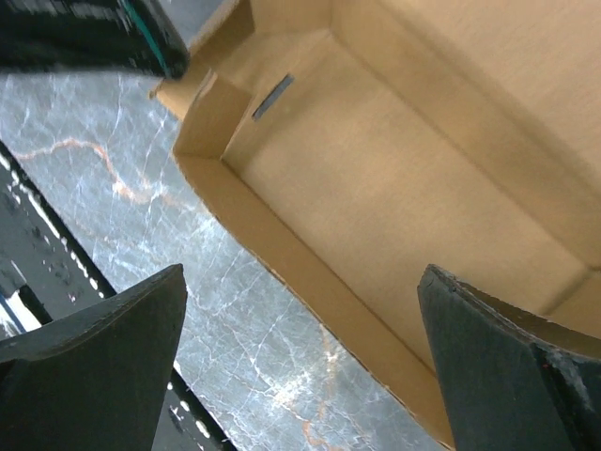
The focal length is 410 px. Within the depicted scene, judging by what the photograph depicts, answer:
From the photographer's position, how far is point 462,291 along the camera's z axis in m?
0.111

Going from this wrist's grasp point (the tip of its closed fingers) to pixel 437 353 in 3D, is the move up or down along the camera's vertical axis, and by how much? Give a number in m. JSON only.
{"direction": "down", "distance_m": 0.024}

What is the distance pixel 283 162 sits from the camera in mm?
214

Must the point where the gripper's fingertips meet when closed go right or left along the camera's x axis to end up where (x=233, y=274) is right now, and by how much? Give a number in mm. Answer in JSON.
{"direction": "left", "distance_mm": 38}

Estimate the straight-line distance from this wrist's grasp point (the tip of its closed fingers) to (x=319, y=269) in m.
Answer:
0.053

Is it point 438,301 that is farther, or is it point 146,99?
point 146,99

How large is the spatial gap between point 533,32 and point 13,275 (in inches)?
12.00

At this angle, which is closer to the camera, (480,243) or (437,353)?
(437,353)

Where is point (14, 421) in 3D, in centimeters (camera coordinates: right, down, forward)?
(-4.4, 3.0, 6.2)

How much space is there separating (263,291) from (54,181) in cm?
14.8

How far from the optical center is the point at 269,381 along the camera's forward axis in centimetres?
22.3

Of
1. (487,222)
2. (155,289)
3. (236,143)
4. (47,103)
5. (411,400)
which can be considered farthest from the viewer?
(47,103)

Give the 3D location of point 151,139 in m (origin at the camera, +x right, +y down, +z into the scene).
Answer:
(-0.086, -0.049, 0.235)

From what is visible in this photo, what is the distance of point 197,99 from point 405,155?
10.1cm

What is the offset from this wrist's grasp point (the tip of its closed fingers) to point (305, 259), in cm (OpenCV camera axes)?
(0.2, 0.0, 5.0)

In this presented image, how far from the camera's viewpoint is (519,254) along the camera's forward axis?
0.191 m

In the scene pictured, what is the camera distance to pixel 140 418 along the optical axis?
108 millimetres

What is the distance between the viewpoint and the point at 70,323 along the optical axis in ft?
0.301

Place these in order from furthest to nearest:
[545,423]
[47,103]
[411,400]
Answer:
[47,103] → [411,400] → [545,423]

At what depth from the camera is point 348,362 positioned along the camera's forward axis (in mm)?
212

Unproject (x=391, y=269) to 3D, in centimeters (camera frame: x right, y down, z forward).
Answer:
(4.6, 2.2, 20.3)

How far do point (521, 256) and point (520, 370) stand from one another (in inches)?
5.09

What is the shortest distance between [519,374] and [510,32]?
4.49 inches

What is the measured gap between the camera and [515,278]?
192mm

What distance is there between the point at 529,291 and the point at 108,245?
9.08 inches

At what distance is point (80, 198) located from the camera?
0.247 metres

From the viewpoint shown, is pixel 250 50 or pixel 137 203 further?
pixel 137 203
